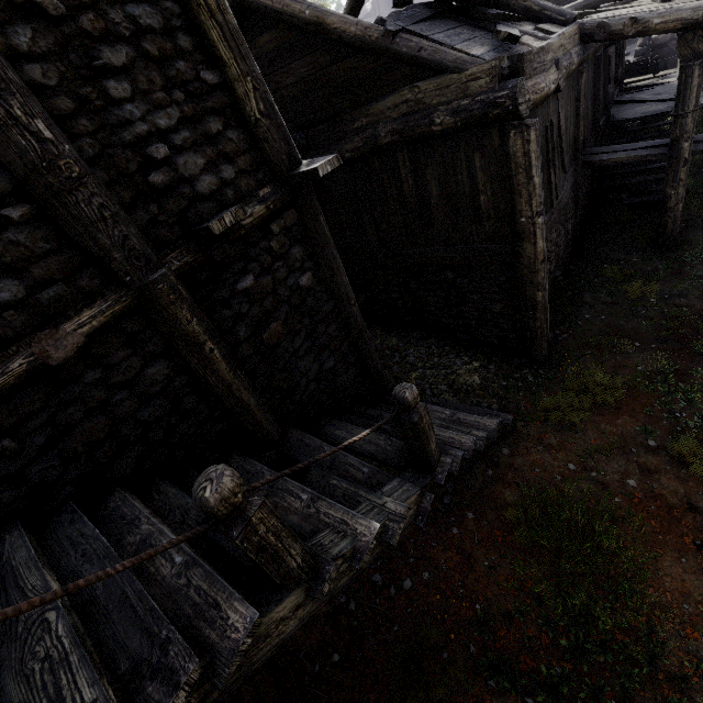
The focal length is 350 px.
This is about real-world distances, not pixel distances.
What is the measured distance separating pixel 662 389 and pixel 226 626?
25.4 ft

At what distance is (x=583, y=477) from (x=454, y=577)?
8.69 ft

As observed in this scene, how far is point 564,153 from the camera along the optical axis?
25.5 feet

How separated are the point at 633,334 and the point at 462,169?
5.17 m

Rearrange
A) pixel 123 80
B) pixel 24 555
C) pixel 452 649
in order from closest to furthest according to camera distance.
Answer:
1. pixel 24 555
2. pixel 123 80
3. pixel 452 649

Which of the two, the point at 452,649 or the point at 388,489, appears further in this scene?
the point at 452,649

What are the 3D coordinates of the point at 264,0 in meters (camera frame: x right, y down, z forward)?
(-1.57, -6.30, 6.31)

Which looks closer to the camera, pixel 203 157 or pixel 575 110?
pixel 203 157

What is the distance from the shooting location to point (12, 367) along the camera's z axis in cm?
277

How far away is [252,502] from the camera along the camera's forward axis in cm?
219

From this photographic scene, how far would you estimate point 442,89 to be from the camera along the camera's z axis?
5871mm

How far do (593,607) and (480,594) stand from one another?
4.43ft

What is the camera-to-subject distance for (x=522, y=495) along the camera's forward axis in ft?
18.8

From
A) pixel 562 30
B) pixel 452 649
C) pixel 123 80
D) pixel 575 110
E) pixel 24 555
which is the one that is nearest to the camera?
pixel 24 555

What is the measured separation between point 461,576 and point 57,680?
482 centimetres

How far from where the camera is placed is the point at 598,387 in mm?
6652

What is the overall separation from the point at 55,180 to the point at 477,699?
681 cm

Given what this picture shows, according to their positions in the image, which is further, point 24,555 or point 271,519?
point 24,555

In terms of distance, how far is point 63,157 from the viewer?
2824 mm

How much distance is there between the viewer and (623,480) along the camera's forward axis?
551 centimetres

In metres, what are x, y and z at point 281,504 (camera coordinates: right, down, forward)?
(-0.71, 1.57, 3.60)

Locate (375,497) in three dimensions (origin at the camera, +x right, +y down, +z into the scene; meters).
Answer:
(0.24, 1.51, 3.64)

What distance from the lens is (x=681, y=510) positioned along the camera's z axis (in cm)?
498
